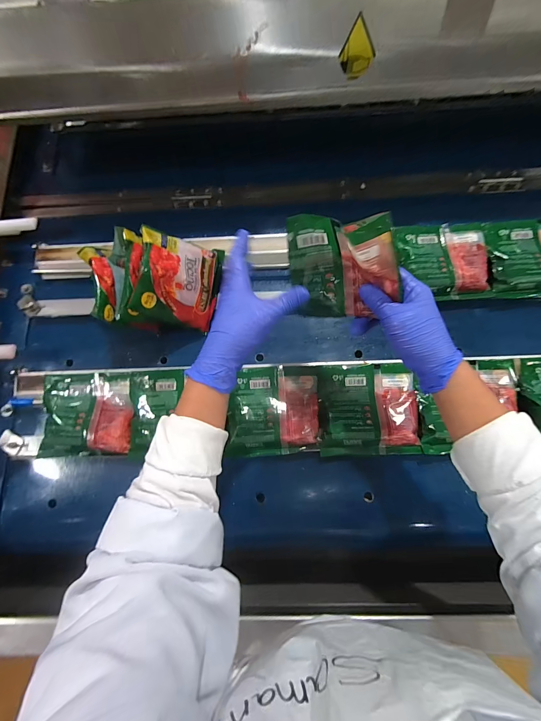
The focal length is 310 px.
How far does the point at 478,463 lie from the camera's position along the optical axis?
292mm

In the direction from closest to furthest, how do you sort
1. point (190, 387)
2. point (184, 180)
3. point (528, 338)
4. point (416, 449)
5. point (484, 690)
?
point (484, 690) < point (190, 387) < point (416, 449) < point (528, 338) < point (184, 180)

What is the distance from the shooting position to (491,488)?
0.285 m

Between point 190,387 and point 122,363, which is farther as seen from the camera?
point 122,363

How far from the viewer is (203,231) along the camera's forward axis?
0.630 meters

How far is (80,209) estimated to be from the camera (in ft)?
2.093

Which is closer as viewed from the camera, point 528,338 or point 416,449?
point 416,449

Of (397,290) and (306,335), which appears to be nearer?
(397,290)

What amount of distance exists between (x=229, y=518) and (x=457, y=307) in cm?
50.2

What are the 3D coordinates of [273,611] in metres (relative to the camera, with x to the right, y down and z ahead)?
(0.005, 0.353, 0.432)

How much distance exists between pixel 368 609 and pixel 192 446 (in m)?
0.376

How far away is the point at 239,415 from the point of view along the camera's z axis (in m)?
0.458

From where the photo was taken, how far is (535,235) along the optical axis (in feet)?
1.651

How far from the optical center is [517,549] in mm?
268

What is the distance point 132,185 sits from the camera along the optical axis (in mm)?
757

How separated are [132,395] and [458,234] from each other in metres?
0.587

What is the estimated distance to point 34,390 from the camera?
19.21 inches

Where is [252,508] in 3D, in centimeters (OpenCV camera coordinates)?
(-2.8, 22.3, 46.0)

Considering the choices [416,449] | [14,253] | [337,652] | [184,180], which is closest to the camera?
[337,652]

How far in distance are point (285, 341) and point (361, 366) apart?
129 millimetres

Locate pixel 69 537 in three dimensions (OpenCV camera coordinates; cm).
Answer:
(-29.7, 26.2, 45.4)

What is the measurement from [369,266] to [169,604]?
1.083ft

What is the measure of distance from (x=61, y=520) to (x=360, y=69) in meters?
0.768
